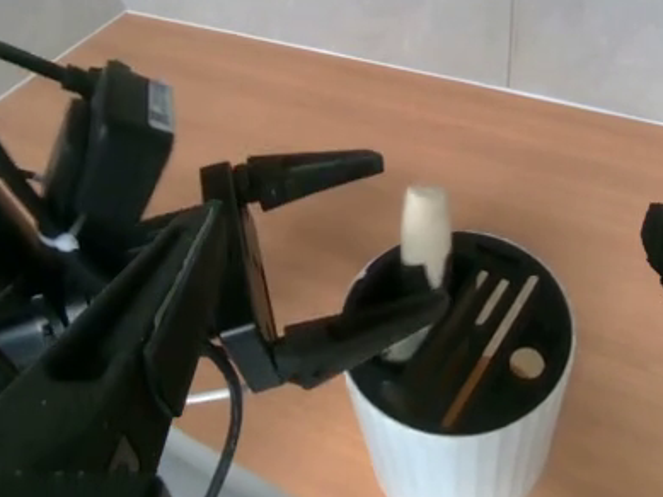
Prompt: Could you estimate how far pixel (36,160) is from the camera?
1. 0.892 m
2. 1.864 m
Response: 1

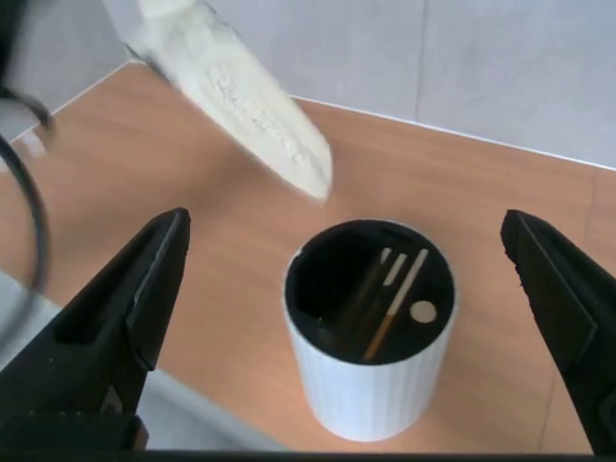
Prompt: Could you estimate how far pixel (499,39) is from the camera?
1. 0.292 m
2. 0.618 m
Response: 2

